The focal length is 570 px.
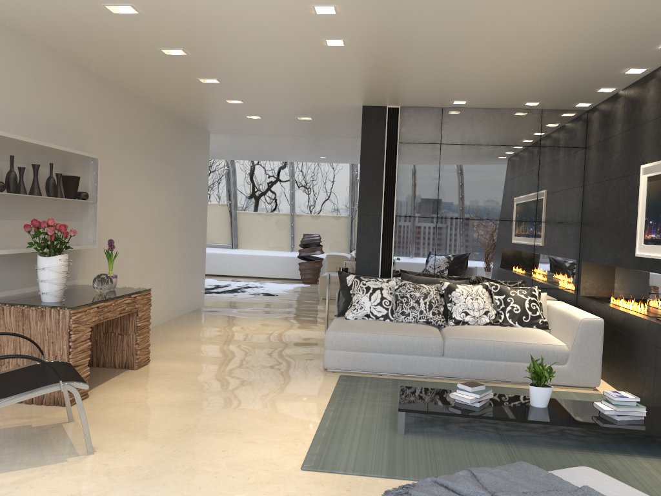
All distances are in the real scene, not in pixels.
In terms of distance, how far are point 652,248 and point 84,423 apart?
451 cm

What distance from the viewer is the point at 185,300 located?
8.80 m

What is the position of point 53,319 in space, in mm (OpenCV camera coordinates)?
(-2064, 532, 4271)

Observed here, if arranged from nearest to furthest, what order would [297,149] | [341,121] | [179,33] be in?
[179,33], [341,121], [297,149]

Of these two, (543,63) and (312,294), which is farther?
(312,294)

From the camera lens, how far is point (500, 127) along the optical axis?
672 centimetres

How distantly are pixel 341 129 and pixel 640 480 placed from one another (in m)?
6.35

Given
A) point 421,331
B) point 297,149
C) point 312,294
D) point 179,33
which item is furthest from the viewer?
point 312,294

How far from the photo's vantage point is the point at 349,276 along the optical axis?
6.39m

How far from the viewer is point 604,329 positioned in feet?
19.0

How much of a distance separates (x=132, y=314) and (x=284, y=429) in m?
2.17

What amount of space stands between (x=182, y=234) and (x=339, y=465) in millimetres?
5791

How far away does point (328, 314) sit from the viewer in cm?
711

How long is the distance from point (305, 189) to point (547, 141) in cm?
866

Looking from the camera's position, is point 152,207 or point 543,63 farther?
point 152,207

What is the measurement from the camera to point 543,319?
20.0 ft

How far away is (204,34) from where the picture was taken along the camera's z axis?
4.52 metres

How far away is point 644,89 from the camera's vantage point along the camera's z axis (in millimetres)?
5122

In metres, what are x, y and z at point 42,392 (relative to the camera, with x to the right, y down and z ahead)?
(-1.64, 0.83, 3.27)

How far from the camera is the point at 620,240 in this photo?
5514mm

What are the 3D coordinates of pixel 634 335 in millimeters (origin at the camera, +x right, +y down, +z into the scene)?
(2704, 777, 5086)

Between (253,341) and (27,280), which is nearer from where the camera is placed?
(27,280)

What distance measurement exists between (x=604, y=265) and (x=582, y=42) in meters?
3.08
